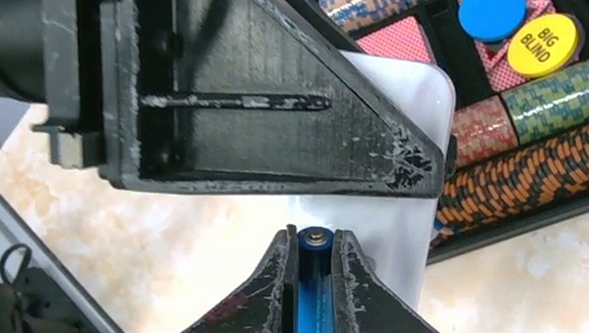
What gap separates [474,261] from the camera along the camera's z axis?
39.5 centimetres

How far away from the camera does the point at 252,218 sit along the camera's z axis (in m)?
0.485

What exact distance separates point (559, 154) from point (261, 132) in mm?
269

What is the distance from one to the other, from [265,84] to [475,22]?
1.057ft

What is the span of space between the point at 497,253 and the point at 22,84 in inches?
12.67

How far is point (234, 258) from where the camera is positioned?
1.581ft

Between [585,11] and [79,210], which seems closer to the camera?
[585,11]

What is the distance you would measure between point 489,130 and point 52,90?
0.296m

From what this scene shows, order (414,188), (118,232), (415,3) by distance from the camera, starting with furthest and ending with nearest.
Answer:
(118,232) > (415,3) > (414,188)

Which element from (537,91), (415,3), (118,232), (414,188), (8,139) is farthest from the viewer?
(8,139)

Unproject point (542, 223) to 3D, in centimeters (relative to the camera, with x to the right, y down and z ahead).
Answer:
(16.3, 3.7, 35.6)

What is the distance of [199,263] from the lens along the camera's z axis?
19.48 inches

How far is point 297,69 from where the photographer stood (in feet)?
0.479

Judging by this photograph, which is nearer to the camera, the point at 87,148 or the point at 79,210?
the point at 87,148

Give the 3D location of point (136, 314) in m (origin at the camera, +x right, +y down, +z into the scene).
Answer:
(-0.139, 0.131, 0.508)

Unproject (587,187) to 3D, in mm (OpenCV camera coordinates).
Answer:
(188, 13, 347)

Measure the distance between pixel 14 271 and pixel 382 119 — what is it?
0.545 metres

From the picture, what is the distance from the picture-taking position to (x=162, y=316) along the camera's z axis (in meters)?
0.495

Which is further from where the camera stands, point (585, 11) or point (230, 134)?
point (585, 11)

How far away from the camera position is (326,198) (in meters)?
0.158

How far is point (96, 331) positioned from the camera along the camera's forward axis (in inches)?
20.12

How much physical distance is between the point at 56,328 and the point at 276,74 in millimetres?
435

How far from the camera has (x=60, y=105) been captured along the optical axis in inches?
5.87
